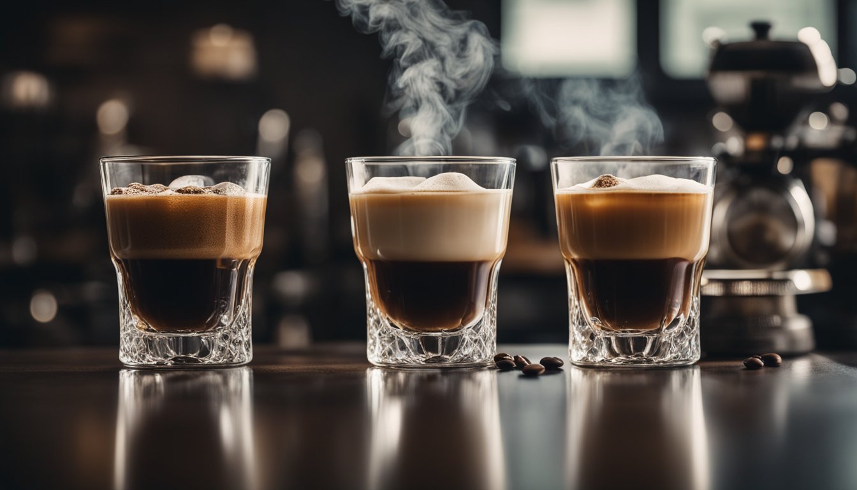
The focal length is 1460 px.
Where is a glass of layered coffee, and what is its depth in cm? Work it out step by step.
Pixel: (430, 255)
Edges: (428, 157), (432, 365)
Size in the image = √((432 - 428)² + (365 - 157)²) = 208 px
Real size ≈ 9.8 cm
Distance from the camera = focal length × real size / size in the image = 1460 × 9.8 / 208 = 68.8 cm
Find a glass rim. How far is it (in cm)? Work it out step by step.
Pixel: (182, 158)
Edges: (99, 159), (270, 159)
Size in the image = 270 - 99 = 171 px
Real size ≈ 8.1 cm
Distance from the camera = focal length × real size / size in the image = 1460 × 8.1 / 171 = 69.2 cm
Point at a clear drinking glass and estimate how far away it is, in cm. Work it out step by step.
Pixel: (184, 254)
Edges: (184, 156), (184, 365)
Size in the image = 365 - 156 = 209 px
Real size ≈ 9.9 cm
Distance from the camera = focal length × real size / size in the image = 1460 × 9.9 / 209 = 69.2 cm
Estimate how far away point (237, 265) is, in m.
0.694
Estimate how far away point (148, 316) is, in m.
0.688
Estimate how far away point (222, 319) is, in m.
0.691
